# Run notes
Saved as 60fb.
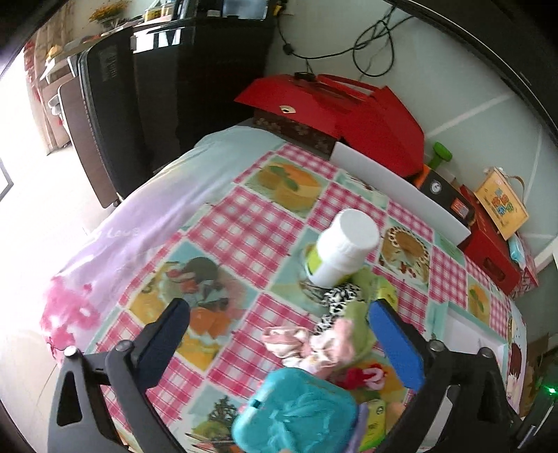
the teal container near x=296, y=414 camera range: 11.2 cm
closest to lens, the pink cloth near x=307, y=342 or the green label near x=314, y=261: the pink cloth
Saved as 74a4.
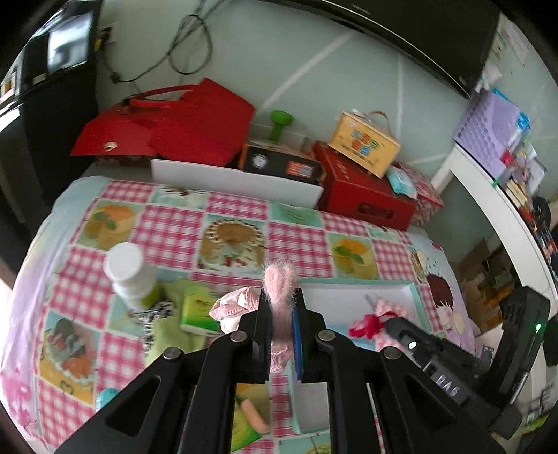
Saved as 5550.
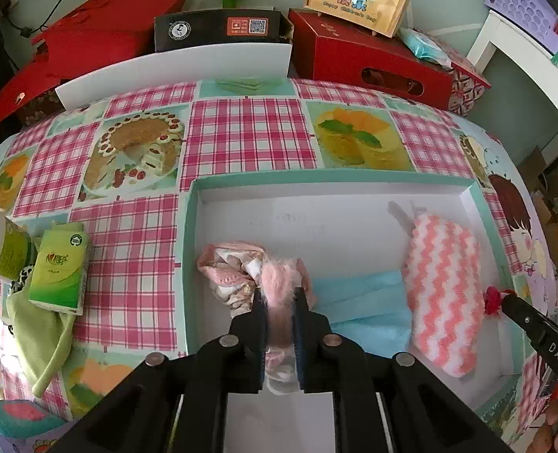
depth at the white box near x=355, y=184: 18.9 cm
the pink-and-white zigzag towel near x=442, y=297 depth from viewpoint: 12.6 cm
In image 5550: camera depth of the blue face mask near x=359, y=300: 13.7 cm
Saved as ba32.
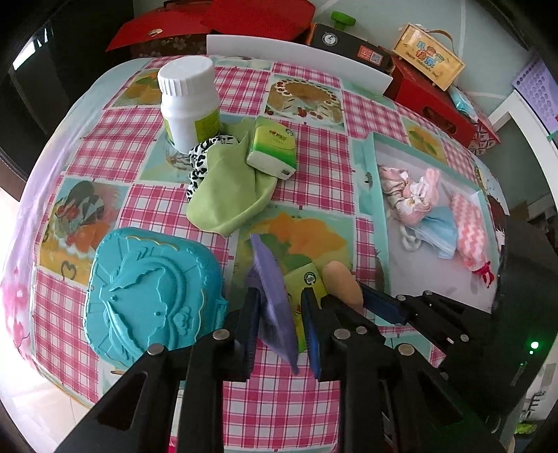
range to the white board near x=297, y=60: 31.8 cm
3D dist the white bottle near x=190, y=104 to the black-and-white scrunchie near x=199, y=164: 5.6 cm
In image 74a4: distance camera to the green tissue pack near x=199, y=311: 24.6 cm
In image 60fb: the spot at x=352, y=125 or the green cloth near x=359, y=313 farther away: the spot at x=352, y=125
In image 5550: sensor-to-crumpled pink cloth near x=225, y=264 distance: 13.8 cm
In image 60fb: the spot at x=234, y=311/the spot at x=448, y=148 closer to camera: the spot at x=234, y=311
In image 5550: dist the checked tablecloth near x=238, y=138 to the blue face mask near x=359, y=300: 17.7 cm
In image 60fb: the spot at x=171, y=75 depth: 40.4 cm
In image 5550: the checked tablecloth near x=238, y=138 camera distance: 21.7 cm
